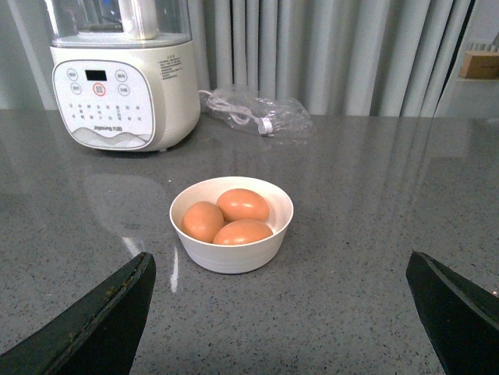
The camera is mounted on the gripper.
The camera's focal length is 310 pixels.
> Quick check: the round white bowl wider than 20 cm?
No.
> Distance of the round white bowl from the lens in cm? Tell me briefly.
Measured from the camera, the round white bowl is 26.9 cm away.
